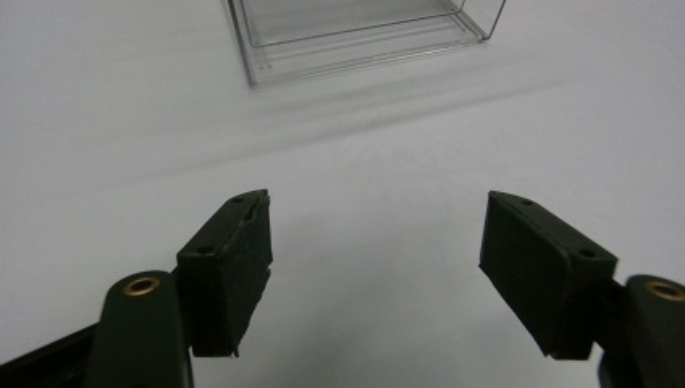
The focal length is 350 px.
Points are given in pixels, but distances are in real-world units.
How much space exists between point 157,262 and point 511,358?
148 millimetres

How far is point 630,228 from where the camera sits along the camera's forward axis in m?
0.163

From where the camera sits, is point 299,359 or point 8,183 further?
point 8,183

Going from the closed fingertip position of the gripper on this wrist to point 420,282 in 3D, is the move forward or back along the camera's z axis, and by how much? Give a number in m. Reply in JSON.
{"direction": "forward", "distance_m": 0.034}

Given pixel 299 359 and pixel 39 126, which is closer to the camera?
pixel 299 359

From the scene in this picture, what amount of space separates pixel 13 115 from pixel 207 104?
103 mm

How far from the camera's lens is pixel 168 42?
0.231 m

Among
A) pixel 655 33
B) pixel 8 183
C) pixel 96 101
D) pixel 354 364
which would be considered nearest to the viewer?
pixel 354 364

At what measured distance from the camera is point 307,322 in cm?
13.9

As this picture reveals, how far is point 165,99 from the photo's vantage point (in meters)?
0.202

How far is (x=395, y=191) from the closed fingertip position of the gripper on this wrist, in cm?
6.2

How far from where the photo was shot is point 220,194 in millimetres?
170

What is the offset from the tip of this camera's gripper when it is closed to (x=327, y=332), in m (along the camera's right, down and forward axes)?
(-0.016, 0.046, 0.023)

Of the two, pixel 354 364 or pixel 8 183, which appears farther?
pixel 8 183

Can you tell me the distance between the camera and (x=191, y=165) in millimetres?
178

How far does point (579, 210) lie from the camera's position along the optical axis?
168mm

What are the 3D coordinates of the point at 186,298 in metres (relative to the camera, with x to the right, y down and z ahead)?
(-0.031, 0.021, 0.069)

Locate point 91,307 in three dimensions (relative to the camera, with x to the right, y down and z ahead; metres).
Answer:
(-0.099, 0.045, 0.138)

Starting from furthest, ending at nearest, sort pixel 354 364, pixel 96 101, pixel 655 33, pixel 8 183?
pixel 655 33 → pixel 96 101 → pixel 8 183 → pixel 354 364

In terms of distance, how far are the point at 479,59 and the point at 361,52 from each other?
78mm

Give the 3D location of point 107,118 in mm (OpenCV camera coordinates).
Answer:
(-130, -42, 193)

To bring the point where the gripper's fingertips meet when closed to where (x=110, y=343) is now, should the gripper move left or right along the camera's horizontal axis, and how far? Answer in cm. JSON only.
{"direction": "left", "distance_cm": 4.4}

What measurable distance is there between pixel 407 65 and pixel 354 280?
5.73 inches

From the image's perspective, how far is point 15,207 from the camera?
162 mm

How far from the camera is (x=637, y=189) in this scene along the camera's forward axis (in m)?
0.176

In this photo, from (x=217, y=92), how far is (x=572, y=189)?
20.1cm

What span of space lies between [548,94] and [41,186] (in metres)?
0.281
